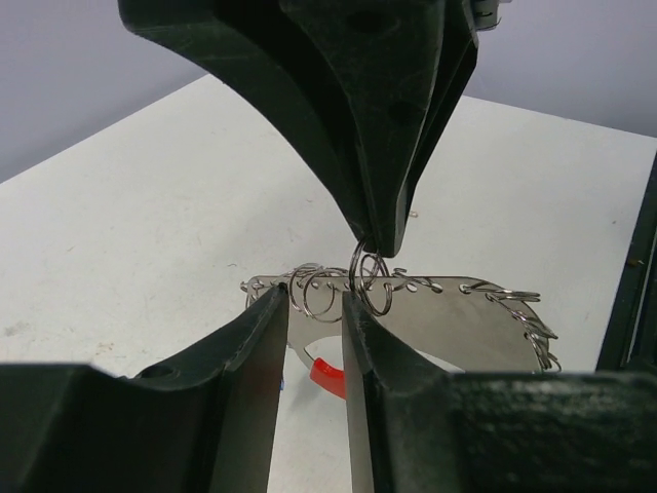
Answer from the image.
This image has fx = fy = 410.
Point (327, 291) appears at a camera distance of 179 millimeters.
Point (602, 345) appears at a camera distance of 325 millimeters.
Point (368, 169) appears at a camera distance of 113 millimeters.
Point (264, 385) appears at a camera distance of 100 millimeters.
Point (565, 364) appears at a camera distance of 315 millimeters.
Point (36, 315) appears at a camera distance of 382 millimeters.
